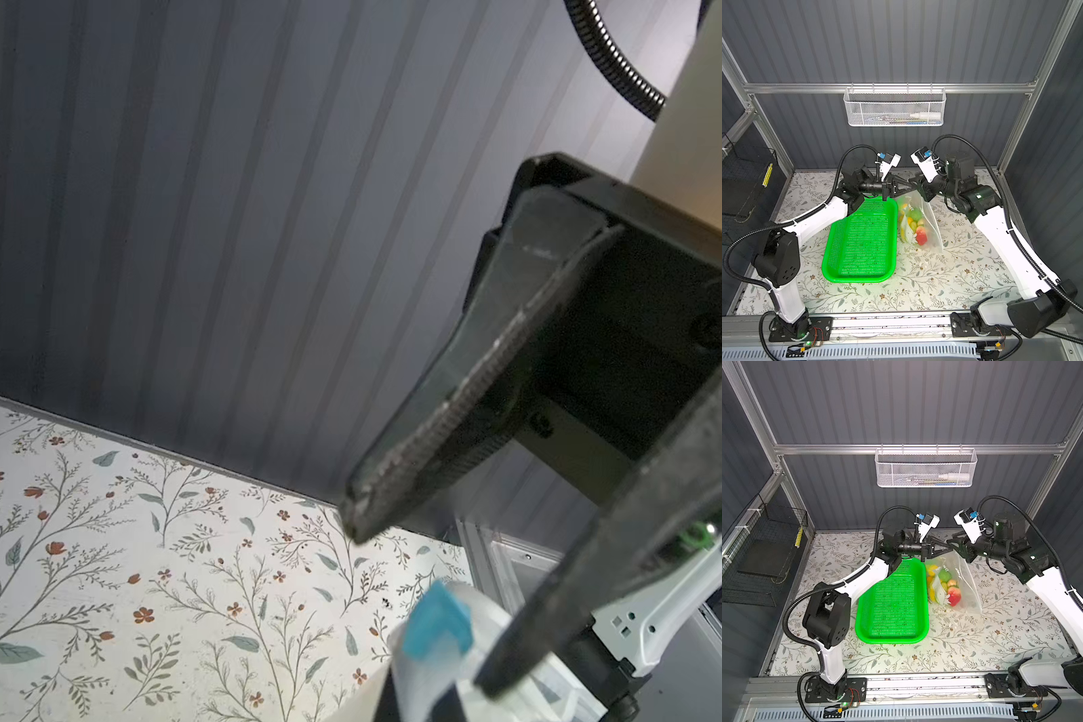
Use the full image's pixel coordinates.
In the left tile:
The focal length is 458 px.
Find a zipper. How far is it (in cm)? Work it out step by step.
Pixel: (426, 680)
Edges: (394, 657), (449, 686)
Size in pixels = √((449 − 394)² + (686 − 657)²) = 62 px
Real size ≈ 1.1 cm
Distance from the camera = focal length × real size / size in pixels = 458 × 1.1 / 62 = 8.1 cm
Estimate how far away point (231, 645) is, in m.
0.43
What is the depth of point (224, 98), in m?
0.48
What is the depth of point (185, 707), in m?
0.37
